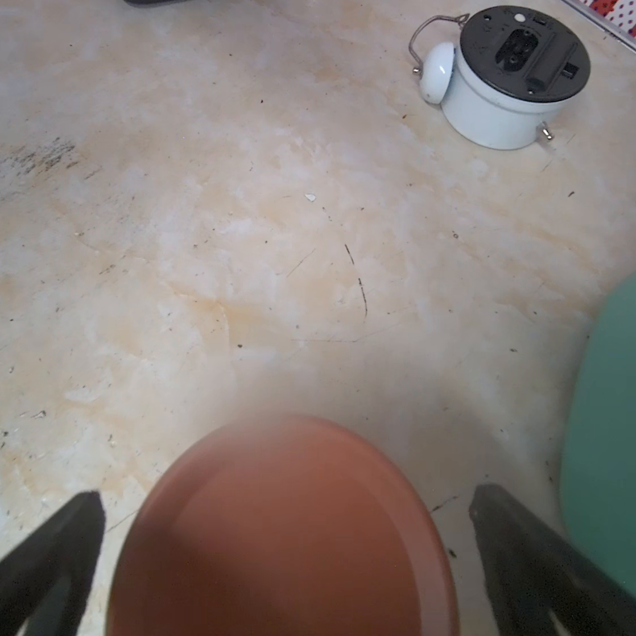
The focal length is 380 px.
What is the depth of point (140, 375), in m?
0.214
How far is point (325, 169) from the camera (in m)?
0.272
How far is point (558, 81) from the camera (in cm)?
25.1
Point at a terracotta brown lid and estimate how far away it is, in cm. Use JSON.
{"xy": [282, 548], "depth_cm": 8.7}
